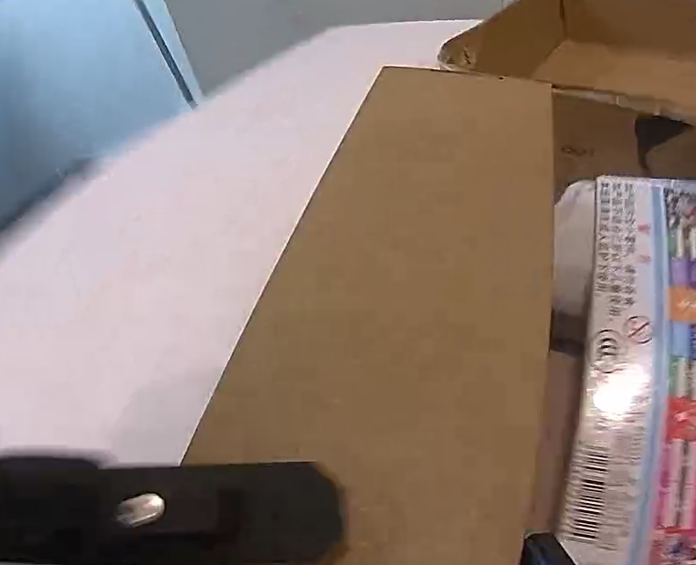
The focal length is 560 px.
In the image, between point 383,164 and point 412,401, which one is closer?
point 412,401

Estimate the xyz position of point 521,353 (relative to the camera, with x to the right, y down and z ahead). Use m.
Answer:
(0.045, 0.018, 0.142)

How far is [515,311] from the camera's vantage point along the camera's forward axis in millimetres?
150

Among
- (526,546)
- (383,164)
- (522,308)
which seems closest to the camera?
(526,546)

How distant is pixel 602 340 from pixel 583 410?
0.106ft

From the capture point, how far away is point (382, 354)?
14.4cm

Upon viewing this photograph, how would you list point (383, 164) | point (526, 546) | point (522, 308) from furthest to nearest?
1. point (383, 164)
2. point (522, 308)
3. point (526, 546)

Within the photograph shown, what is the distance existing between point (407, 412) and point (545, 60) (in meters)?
0.500

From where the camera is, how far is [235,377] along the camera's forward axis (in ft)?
0.463

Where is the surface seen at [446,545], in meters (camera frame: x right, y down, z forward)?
(0.022, 0.056, 0.110)

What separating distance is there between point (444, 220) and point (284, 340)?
2.56 inches

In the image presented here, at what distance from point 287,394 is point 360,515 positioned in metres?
0.036

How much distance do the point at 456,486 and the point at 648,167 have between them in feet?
0.805

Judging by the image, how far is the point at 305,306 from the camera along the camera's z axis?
155mm

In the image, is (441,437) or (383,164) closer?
(441,437)

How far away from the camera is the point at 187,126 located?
21.28 inches

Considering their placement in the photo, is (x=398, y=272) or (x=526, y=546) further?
(x=398, y=272)

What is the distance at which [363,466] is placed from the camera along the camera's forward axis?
0.123 metres

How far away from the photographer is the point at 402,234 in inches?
6.80

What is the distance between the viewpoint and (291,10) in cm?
103.0

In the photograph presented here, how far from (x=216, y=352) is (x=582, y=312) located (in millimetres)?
173

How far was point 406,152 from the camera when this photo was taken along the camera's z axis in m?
0.199

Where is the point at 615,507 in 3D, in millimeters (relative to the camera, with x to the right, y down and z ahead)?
(90, 71, 160)
